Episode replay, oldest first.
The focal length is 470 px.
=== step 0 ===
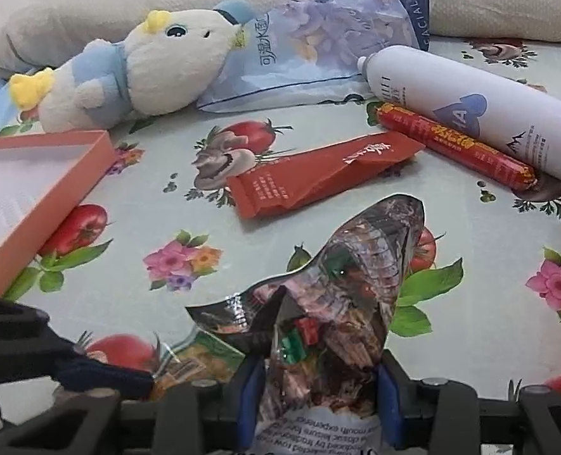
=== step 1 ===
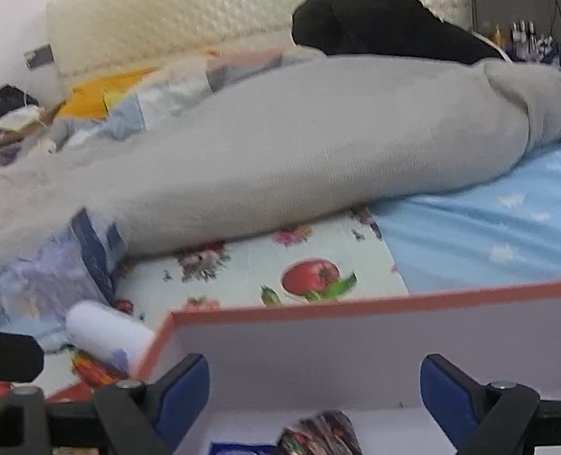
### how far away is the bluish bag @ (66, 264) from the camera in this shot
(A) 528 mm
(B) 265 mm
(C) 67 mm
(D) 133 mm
(A) 528 mm

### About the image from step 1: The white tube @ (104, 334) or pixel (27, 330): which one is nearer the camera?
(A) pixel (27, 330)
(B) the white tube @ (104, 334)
(B) the white tube @ (104, 334)

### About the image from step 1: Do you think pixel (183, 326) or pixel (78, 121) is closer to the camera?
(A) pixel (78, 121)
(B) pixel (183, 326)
(B) pixel (183, 326)

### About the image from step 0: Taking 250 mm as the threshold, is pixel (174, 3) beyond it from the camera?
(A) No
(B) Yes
(B) Yes

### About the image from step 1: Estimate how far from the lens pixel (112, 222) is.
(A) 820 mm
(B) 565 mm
(B) 565 mm

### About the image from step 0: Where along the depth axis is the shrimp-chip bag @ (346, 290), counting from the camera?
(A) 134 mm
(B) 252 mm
(A) 134 mm

